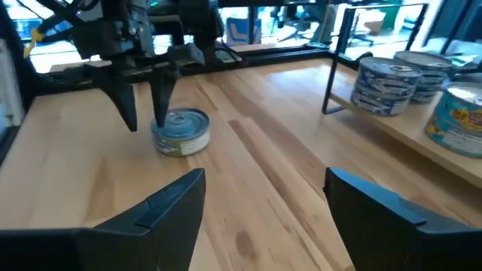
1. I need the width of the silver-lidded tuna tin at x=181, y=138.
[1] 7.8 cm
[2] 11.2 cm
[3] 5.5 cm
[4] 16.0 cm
1
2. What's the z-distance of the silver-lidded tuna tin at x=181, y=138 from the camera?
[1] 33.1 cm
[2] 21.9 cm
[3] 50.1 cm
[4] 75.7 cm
1
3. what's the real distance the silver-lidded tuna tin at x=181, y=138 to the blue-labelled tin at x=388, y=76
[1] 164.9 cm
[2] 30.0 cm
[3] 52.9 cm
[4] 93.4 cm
2
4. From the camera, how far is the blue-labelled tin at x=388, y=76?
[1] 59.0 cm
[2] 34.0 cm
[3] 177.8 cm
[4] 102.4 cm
2
